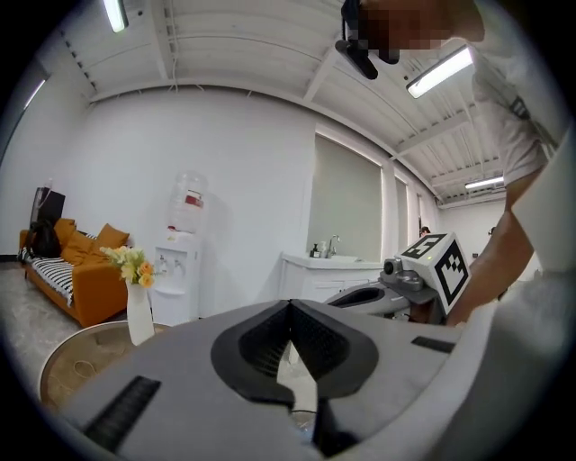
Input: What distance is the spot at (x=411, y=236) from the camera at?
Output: 230.1 centimetres
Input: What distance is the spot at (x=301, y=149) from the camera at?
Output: 153.2 centimetres
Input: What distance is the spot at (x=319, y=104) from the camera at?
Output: 149.9 centimetres
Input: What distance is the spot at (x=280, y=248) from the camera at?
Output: 135.1 centimetres
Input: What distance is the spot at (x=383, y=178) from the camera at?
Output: 217.0 centimetres
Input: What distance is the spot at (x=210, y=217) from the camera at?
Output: 117.0 centimetres
